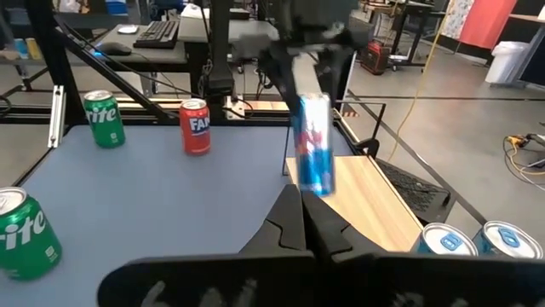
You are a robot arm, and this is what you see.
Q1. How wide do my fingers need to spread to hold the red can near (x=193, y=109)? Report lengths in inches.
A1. 2.5 inches

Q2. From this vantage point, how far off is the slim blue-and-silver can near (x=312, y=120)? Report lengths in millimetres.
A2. 350 millimetres

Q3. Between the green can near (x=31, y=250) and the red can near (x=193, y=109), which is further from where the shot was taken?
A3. the red can

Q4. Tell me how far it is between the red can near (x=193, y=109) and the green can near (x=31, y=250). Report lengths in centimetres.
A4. 35.9 centimetres

